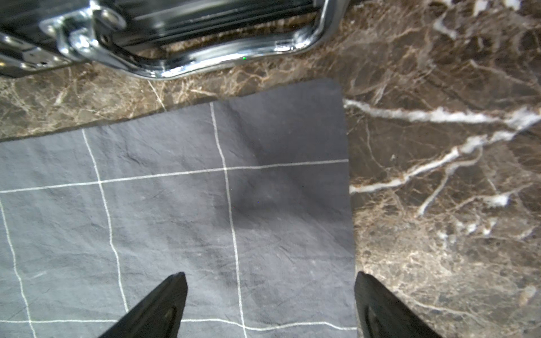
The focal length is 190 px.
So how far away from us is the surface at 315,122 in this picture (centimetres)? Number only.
11.6

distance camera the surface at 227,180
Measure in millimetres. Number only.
127

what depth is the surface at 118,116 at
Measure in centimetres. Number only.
13.0

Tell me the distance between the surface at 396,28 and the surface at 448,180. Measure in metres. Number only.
0.086

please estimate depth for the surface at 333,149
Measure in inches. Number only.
4.6

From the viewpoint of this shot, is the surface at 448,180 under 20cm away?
yep

